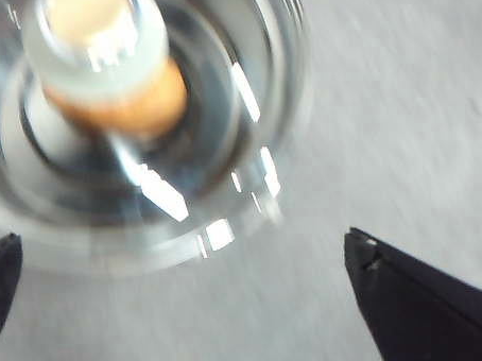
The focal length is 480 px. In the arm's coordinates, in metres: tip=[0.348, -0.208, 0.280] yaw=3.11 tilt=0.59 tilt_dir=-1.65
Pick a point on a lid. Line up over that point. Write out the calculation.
Lid: pixel (95, 201)
Going straight down, the gripper lands at: (178, 254)
Error right in the image ≈ -0.059 m
Error up in the image ≈ 0.040 m
Image right, in the arm's axes = (cos(yaw), sin(yaw)) = (cos(3.11), sin(3.11)) = (-1.000, 0.032)
Image up, in the arm's axes = (-sin(yaw), cos(yaw)) = (-0.032, -1.000)
Move = error right × image right + error up × image up = -0.059 × (-1.000, 0.032) + 0.040 × (-0.032, -1.000) = (0.058, -0.042) m
New position = tip + move = (0.348, -0.208) + (0.058, -0.042) = (0.406, -0.250) m
Length of the move = √(0.058² + (-0.042)²) = 0.072 m
Lined up before moving (within 0.02 m)? 0.072 ≥ 0.02, so no
